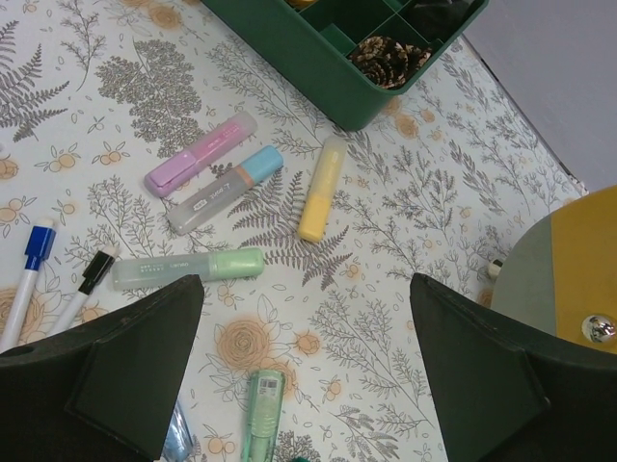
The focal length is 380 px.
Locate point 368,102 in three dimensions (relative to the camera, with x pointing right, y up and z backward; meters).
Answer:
(0.056, 0.124, -0.353)

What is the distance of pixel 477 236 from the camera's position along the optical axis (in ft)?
1.398

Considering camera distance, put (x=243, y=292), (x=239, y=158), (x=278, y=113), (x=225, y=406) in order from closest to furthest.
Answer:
(x=225, y=406)
(x=243, y=292)
(x=239, y=158)
(x=278, y=113)

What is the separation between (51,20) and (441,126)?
418 millimetres

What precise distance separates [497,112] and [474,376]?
1.635 feet

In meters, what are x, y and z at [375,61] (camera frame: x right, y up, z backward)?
(0.068, 0.178, -0.384)

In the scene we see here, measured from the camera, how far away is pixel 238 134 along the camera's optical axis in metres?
0.356

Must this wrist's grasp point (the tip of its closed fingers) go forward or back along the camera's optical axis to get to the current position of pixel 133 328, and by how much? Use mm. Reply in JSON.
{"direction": "back", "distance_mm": 57}

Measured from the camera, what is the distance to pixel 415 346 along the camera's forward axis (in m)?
0.364

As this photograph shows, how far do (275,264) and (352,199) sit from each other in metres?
0.107

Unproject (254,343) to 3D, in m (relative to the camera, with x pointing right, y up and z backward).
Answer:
(-0.046, -0.091, -0.318)

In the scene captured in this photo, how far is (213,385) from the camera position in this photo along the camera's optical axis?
0.984ft

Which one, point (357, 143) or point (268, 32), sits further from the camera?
point (357, 143)

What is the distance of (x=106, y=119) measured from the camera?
0.333 meters

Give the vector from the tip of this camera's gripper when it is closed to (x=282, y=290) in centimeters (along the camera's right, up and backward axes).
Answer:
(-2.2, -3.0, -19.0)

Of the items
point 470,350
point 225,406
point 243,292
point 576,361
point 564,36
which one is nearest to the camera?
point 576,361

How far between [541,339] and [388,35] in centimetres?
38.8

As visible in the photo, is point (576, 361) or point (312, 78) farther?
point (312, 78)

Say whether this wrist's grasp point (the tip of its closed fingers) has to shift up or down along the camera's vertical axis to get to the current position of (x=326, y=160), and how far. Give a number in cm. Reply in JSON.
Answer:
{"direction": "up", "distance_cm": 9.4}

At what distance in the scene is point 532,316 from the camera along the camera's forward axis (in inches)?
12.68

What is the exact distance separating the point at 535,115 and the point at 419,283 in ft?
1.691

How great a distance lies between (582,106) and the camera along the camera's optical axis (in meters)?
0.482

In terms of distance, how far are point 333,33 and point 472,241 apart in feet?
0.948

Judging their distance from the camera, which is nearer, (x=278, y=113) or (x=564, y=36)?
(x=278, y=113)

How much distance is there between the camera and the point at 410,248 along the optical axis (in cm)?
39.3

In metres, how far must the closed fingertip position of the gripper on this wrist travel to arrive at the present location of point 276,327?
0.190

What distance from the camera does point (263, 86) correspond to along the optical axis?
395mm
